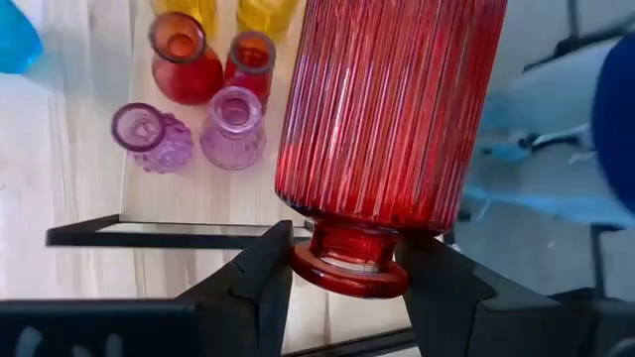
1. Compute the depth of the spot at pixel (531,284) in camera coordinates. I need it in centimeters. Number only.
153.7
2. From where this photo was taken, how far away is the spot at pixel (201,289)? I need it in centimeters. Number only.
6.3
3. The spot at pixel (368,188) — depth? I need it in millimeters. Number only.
78
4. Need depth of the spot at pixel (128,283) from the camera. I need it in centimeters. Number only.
36.8
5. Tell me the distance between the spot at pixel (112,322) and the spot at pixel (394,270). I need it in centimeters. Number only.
6.9
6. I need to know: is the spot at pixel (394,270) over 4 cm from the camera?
Yep
